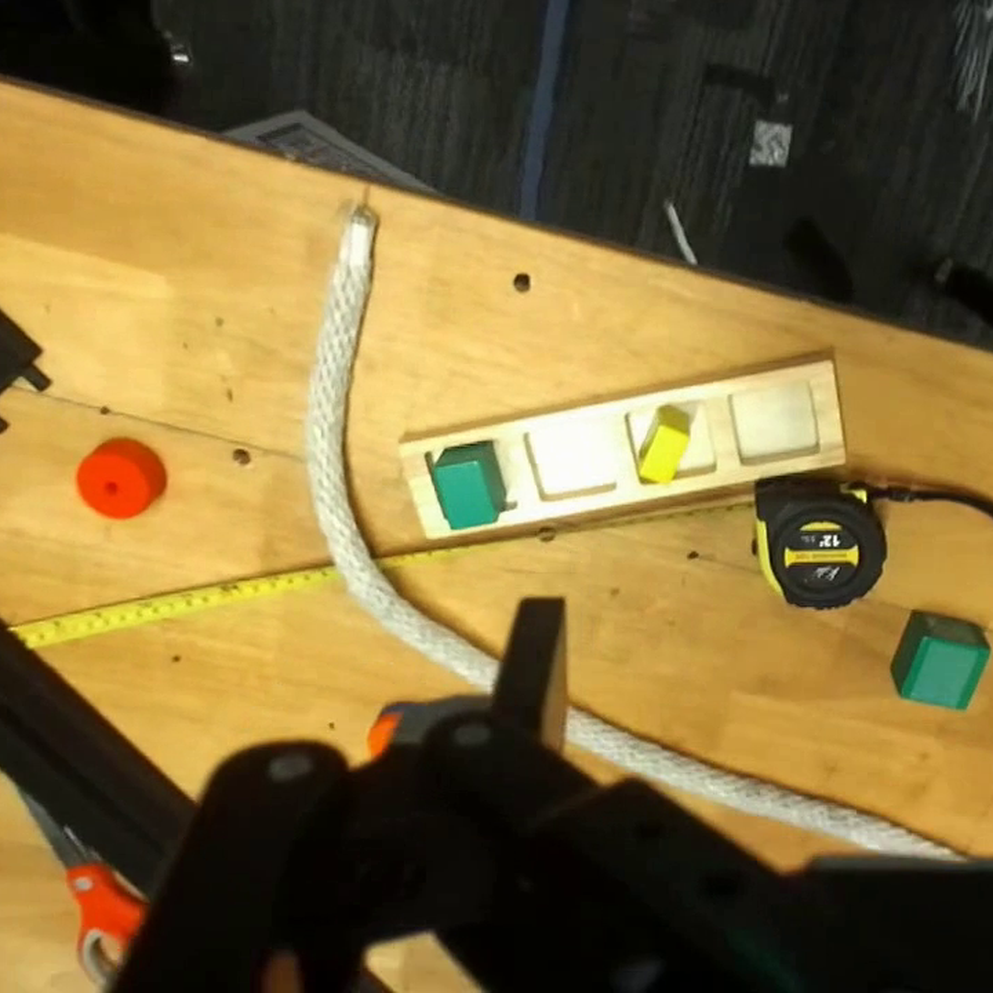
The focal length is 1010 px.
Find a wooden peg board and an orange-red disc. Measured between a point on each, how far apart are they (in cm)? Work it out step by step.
Wooden peg board: at (766, 415), depth ≈ 49.0 cm
Orange-red disc: at (123, 477), depth ≈ 50.2 cm
Difference across the image ≈ 31.9 cm
Depth difference = 50.2 − 49.0 = 1.2 cm
Straight-line distance = √(difference across the image² + depth difference²) = √(31.9² + 1.2²) = 31.9 cm
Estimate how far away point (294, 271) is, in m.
0.476
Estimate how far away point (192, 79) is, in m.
1.264
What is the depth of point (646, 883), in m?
0.084
